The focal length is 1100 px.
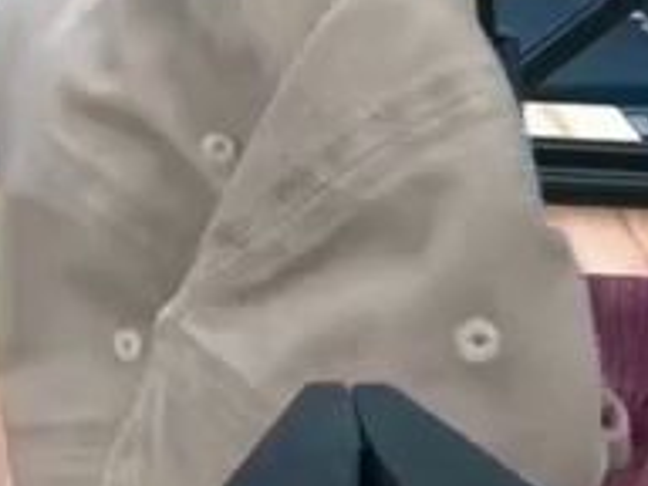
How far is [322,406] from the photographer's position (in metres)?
0.10

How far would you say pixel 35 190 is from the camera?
20.8 cm

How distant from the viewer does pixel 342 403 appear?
0.10 meters

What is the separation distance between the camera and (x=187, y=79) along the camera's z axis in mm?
206

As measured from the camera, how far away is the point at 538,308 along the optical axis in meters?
0.19

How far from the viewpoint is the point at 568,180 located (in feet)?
2.71

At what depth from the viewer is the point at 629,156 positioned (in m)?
0.86
